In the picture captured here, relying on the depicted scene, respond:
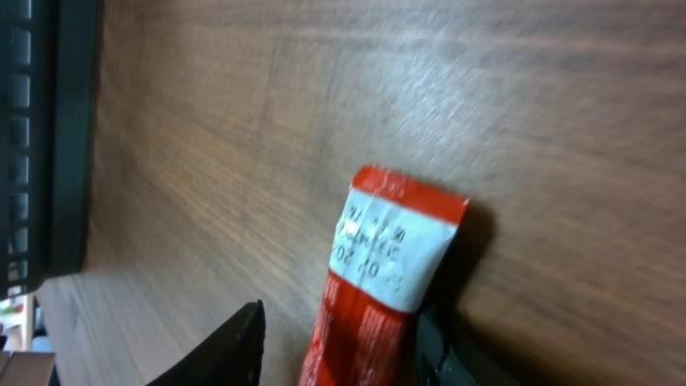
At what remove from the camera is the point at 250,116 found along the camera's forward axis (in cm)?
15.3

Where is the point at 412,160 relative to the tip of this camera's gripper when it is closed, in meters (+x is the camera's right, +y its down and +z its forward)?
(0.021, -0.044, 0.004)

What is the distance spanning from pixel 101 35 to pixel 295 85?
0.280 m

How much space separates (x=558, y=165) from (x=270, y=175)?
10.3 centimetres

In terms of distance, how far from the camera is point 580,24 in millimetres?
72

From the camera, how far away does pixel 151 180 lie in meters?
0.233

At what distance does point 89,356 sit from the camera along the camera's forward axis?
14.60 inches

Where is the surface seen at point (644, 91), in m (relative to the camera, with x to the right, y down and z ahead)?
(0.058, -0.019, 0.065)

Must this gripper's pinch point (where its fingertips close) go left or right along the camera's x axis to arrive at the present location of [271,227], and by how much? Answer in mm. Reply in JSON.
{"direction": "left", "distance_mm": 28}

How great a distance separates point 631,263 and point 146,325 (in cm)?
28.0

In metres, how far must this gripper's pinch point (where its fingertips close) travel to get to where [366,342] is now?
0.010

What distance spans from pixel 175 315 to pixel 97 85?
24.1 cm

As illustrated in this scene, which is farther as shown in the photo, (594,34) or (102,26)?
(102,26)

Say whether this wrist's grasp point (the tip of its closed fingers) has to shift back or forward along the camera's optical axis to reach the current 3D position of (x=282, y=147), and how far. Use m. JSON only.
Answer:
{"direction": "forward", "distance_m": 0.044}

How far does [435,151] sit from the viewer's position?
94 mm

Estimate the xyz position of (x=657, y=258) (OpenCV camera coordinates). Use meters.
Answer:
(0.060, 0.012, 0.065)

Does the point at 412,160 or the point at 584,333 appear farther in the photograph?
the point at 412,160

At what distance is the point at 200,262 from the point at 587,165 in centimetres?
17.8

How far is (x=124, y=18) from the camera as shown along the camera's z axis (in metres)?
0.264

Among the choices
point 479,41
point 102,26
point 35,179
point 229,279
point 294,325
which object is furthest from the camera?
point 35,179

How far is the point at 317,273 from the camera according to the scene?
12.7 centimetres

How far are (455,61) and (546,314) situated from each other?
0.065m

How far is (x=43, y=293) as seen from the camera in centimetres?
58.0

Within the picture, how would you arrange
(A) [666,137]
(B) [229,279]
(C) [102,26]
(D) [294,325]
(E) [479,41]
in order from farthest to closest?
1. (C) [102,26]
2. (B) [229,279]
3. (D) [294,325]
4. (E) [479,41]
5. (A) [666,137]

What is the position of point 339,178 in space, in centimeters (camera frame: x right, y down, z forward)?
(0.0, -0.5, 11.9)

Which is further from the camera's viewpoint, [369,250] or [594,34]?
[369,250]

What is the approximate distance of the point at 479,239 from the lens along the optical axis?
0.285 feet
